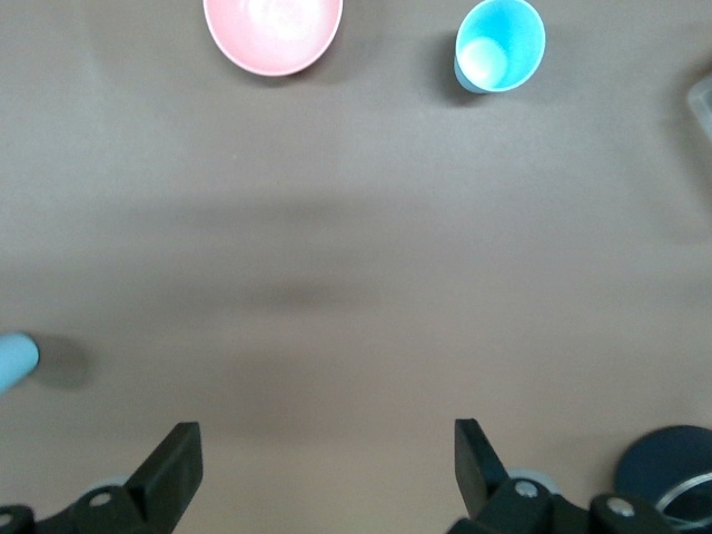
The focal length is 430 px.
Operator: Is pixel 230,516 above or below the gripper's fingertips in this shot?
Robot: In the shot, pixel 230,516 is below the gripper's fingertips.
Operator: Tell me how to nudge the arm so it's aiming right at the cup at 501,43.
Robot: You'd go 157 mm right and 254 mm up.
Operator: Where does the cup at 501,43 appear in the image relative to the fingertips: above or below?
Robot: In the image, the cup at 501,43 is above the fingertips.
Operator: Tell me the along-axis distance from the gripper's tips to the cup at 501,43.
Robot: Roughly 296 mm.
